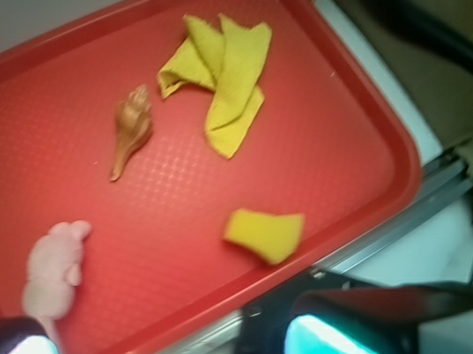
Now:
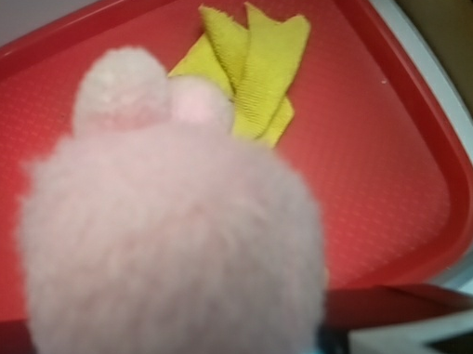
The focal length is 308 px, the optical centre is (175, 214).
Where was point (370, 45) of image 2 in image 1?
[320, 45]
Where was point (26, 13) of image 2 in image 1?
[35, 19]
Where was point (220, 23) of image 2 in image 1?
[201, 29]
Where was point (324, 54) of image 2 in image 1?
[285, 53]
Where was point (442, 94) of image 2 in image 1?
[382, 83]
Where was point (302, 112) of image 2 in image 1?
[270, 99]
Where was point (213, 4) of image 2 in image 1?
[194, 14]
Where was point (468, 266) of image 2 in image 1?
[415, 216]
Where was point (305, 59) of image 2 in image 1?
[269, 58]
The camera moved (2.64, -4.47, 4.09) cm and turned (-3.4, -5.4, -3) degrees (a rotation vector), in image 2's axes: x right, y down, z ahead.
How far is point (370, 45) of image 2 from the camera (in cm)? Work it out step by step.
Same point in image 1: (320, 45)
Lens distortion: too large to triangulate
Depth ≈ 26.0 cm
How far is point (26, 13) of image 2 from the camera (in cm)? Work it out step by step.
Same point in image 1: (35, 19)
Lens distortion: too large to triangulate
Depth ≈ 25.1 cm
